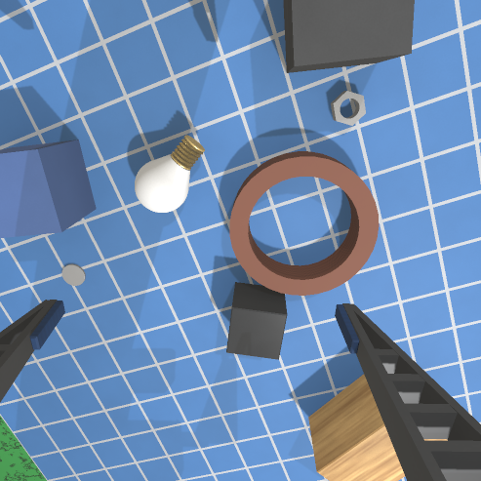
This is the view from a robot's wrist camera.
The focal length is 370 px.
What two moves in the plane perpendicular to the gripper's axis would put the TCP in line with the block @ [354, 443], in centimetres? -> right: 10.4 cm and down: 18.3 cm
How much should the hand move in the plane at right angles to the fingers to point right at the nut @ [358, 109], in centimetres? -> right: 9.3 cm and up: 5.3 cm
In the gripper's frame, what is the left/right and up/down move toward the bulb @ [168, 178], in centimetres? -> left: 3.0 cm and up: 1.2 cm
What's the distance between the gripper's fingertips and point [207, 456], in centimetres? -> 31.0 cm
